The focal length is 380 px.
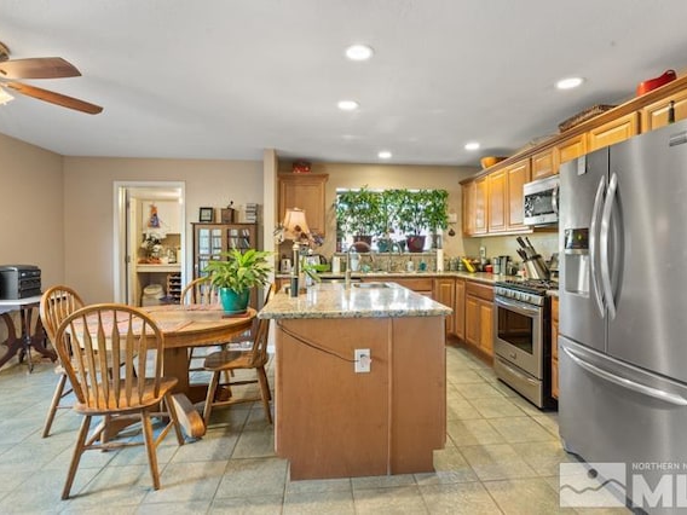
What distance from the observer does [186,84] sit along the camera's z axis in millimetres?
2735

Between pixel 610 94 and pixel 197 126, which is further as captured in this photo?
pixel 197 126

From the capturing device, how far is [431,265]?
538 centimetres

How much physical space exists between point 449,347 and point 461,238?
1594mm

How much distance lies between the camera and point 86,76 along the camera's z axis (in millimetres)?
2623

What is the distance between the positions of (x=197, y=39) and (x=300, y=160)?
9.39ft

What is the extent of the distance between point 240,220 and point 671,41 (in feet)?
14.9

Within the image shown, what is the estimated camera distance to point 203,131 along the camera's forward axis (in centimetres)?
385

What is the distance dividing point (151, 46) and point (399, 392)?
7.88ft

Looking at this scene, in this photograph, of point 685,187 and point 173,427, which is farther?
point 173,427

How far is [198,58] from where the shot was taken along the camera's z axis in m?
2.36

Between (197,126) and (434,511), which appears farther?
(197,126)

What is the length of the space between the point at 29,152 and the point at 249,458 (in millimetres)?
4375

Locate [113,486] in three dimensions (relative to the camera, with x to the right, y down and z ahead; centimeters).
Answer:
(-118, 117, 200)

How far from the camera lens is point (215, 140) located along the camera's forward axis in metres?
4.20

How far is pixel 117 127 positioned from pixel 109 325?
2.36 m

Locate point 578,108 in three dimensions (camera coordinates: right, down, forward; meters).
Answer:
(1.95, -1.24, 3.05)

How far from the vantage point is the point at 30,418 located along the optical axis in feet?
9.23

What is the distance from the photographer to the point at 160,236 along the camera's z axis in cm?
743

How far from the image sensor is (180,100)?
305 cm

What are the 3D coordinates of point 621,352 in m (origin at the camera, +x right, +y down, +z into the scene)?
(1.30, 0.45, 1.72)

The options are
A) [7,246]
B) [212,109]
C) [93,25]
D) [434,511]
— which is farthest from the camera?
[7,246]

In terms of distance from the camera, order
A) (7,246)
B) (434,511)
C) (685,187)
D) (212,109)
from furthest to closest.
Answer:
(7,246) > (212,109) > (434,511) > (685,187)
